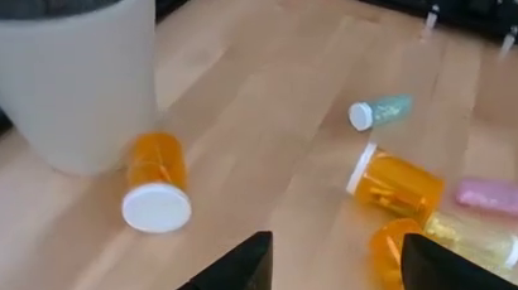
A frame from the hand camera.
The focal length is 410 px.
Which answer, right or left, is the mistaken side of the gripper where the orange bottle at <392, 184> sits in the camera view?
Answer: Left
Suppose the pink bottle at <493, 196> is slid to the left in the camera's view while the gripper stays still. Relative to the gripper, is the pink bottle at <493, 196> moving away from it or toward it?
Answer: Toward it
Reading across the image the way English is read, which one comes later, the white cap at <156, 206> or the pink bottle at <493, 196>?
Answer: The pink bottle
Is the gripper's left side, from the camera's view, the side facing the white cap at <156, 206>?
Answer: Yes
